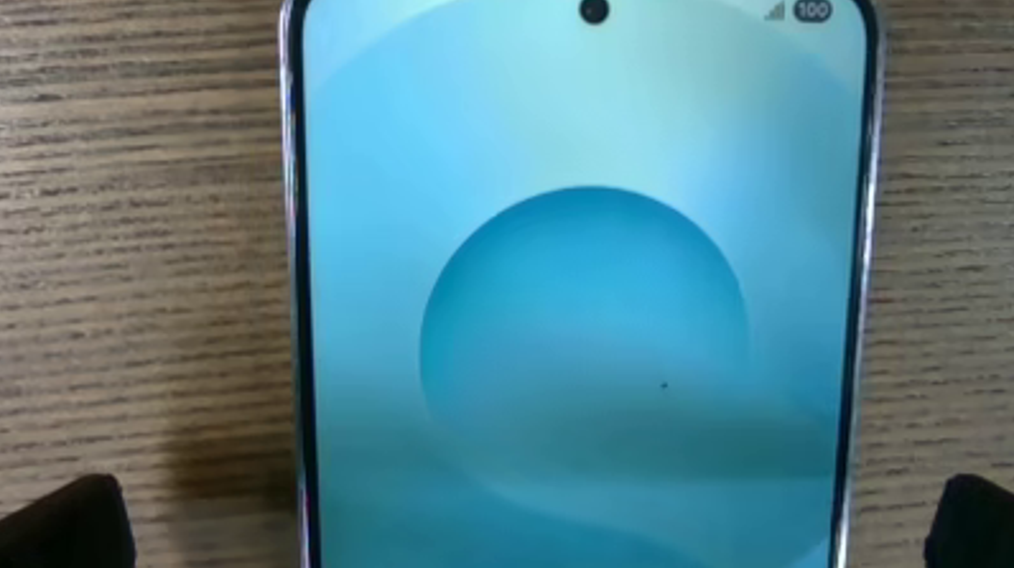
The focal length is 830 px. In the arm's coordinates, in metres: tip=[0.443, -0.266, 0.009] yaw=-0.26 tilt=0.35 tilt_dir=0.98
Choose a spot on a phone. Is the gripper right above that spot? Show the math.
Phone: at (582, 355)
Where the gripper would land: (520, 488)
Gap right in the image: about 0.008 m
Gap up in the image: about 0.017 m
Image right, in the arm's axes = (cos(yaw), sin(yaw)) = (cos(-0.26), sin(-0.26)) = (0.966, -0.257)
Image up, in the arm's axes = (-sin(yaw), cos(yaw)) = (0.257, 0.966)
Move = gap right * image right + gap up * image up = 0.008 * (0.966, -0.257) + 0.017 * (0.257, 0.966) = (0.012, 0.014) m
Target = tip + move = (0.443, -0.266) + (0.012, 0.014) = (0.455, -0.252) m
Distance to move = sqrt(0.012^2 + 0.014^2) = 0.018 m
Lined up (within 0.02 m)? 0.018 < 0.02, so yes
